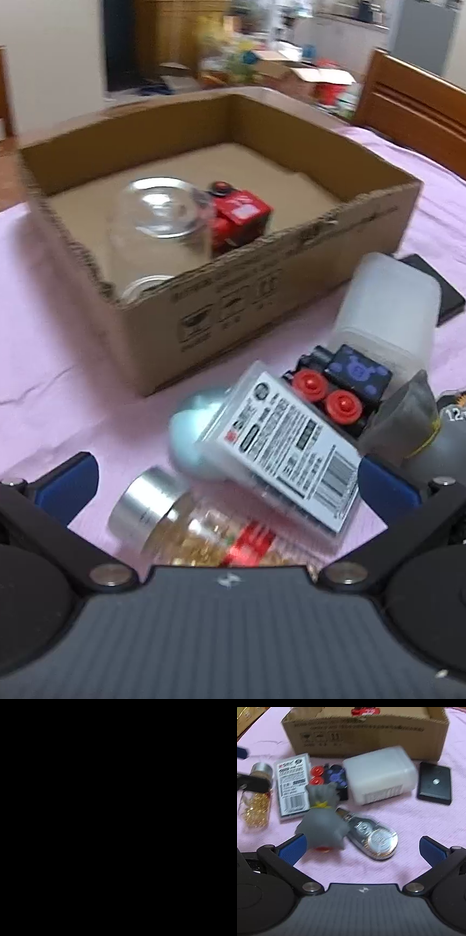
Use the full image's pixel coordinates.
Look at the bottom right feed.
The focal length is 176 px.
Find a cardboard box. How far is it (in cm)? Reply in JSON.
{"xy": [365, 738], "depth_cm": 24.6}
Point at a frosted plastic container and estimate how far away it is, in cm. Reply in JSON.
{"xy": [380, 774], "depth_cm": 20.8}
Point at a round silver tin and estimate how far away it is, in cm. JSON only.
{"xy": [379, 840], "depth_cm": 19.1}
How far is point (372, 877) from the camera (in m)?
0.176
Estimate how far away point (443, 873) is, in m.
0.063
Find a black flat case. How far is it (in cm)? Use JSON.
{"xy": [435, 782], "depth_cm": 23.5}
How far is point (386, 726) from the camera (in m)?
0.223
